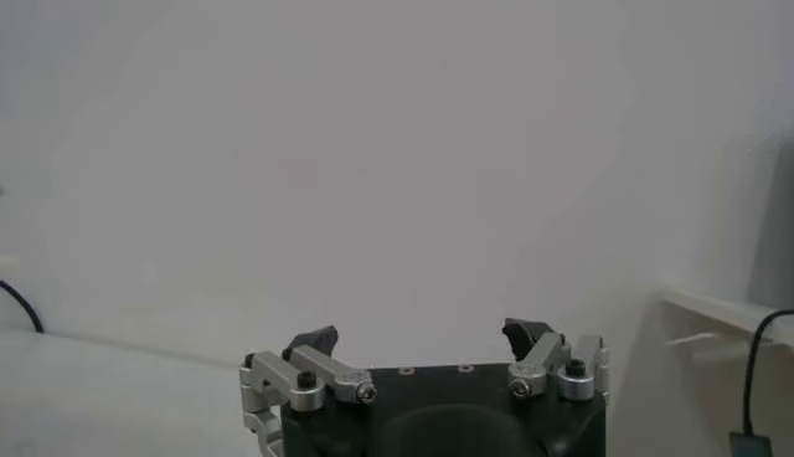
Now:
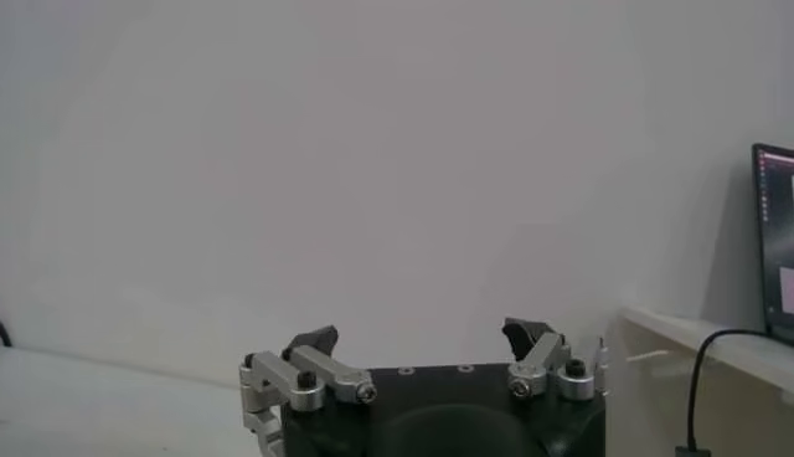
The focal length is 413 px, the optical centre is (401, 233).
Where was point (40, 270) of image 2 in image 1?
[66, 256]
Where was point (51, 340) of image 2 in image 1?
[79, 326]
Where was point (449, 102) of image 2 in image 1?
[479, 76]
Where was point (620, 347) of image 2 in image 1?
[659, 330]
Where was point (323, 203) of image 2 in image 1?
[348, 183]
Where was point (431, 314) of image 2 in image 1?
[461, 298]
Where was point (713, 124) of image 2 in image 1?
[763, 93]
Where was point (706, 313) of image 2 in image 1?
[752, 293]
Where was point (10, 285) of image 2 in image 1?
[37, 271]
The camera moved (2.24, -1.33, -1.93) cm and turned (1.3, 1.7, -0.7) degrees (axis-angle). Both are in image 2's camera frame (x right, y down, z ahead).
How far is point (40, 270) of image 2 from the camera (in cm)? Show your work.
In image 1: (66, 256)
Lens distortion: small
Without the rotation = (66, 256) rotated by (-1.3, -1.7, 0.7) degrees = (44, 262)
Disparity in y = 262 - 270 = -8 px, too small to triangulate
Depth ≈ 56.0 cm
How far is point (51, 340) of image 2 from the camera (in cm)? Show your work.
In image 1: (79, 326)
Lens distortion: small
Without the rotation = (79, 326) rotated by (-1.3, -1.7, 0.7) degrees = (56, 334)
Disparity in y = 334 - 340 = -6 px, too small to triangulate
Depth ≈ 56.5 cm
